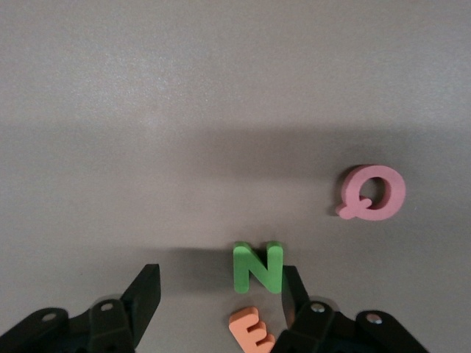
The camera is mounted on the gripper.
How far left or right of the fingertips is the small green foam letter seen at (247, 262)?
0.6 in right to line up with the small green foam letter seen at (247, 262).
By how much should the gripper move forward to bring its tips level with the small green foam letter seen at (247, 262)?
0.3 in along the approach axis.
